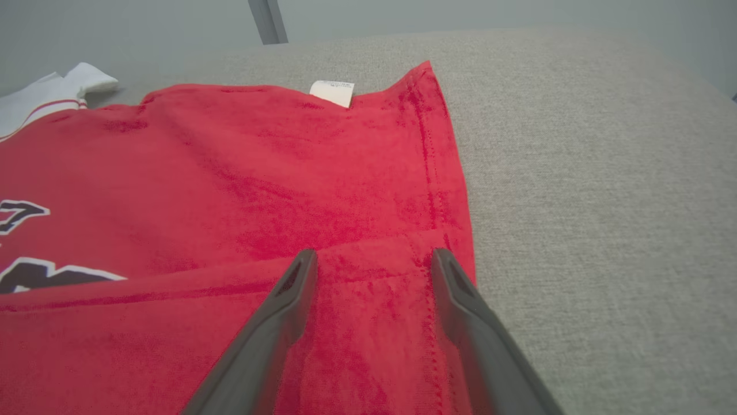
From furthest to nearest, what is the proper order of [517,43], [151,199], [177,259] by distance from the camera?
[517,43], [151,199], [177,259]

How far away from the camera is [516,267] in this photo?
115 mm

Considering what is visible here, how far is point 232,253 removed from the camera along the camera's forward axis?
12.7 cm

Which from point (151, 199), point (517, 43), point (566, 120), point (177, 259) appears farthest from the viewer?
point (517, 43)

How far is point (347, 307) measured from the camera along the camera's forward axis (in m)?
0.110

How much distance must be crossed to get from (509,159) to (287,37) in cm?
56.3

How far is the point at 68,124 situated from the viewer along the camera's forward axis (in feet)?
0.610

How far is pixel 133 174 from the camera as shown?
15.8cm

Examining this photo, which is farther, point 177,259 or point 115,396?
point 177,259

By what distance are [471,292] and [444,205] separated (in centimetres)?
5.8

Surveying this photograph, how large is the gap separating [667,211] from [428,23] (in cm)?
52.4

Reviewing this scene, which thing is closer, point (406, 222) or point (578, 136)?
point (406, 222)

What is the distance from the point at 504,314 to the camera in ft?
0.343

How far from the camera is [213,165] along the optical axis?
157mm

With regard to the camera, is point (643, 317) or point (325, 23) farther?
point (325, 23)

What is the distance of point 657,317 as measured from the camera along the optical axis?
3.95 inches

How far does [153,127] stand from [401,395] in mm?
215

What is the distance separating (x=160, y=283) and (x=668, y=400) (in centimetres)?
18.9

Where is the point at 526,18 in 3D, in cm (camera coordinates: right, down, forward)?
(27.9, -37.2, 48.6)

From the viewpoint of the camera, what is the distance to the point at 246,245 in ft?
0.424

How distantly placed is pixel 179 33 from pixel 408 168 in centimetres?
66.4

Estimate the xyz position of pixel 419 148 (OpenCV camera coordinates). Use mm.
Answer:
(28, -45, 157)

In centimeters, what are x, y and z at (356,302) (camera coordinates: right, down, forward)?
(-0.5, 2.8, 11.1)
